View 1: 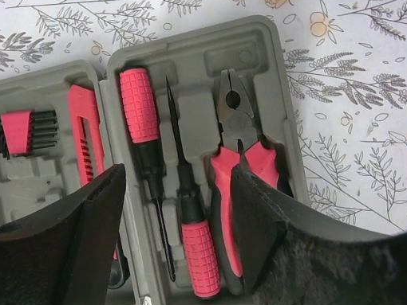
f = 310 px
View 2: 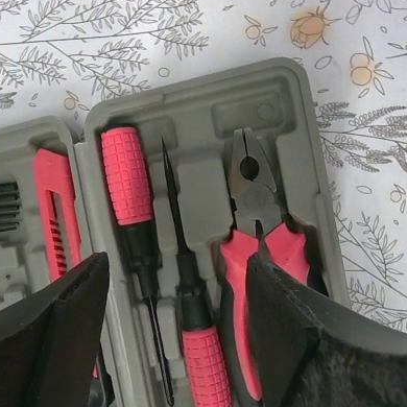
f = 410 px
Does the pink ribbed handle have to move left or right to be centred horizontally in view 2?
right
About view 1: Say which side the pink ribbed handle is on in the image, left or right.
left
